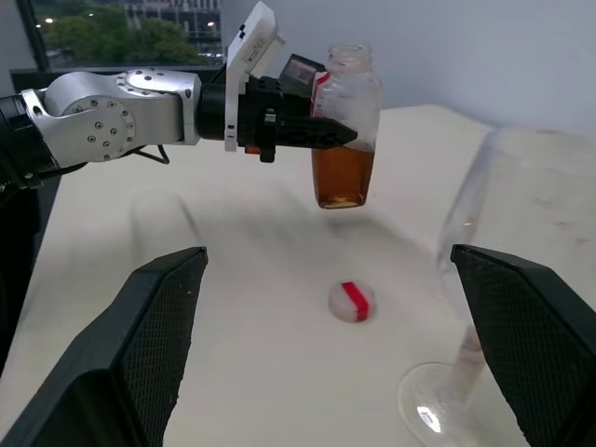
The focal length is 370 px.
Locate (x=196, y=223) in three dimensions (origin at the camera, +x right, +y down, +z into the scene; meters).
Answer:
(-0.110, 0.000, 0.417)

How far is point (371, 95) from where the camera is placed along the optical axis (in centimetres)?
34.5

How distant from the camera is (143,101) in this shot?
0.30 meters

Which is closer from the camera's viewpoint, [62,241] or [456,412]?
[456,412]

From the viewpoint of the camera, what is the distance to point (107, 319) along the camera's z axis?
6.5 cm

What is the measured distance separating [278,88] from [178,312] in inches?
11.57

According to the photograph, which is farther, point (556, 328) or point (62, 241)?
point (62, 241)

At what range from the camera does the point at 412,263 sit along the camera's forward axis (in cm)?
36.3

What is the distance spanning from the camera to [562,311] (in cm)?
6.5

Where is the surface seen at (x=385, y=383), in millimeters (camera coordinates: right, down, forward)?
(62, 109, 250)

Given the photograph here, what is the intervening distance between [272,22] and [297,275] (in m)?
0.22

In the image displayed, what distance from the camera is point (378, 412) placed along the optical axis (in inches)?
9.13

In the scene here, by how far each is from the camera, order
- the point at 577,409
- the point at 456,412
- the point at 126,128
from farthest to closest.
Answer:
1. the point at 126,128
2. the point at 456,412
3. the point at 577,409

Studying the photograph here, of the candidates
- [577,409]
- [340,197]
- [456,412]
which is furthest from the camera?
[340,197]

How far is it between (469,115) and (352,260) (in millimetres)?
615

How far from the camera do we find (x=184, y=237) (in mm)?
389

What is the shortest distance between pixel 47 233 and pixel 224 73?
25.7cm

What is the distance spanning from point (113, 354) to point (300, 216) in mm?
379

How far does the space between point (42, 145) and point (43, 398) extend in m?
0.29

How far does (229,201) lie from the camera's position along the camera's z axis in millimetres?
461

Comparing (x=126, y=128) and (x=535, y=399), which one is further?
(x=126, y=128)

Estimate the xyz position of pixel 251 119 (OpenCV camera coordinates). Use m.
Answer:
(-0.038, -0.093, 0.330)

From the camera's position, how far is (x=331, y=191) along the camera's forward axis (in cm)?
41.3
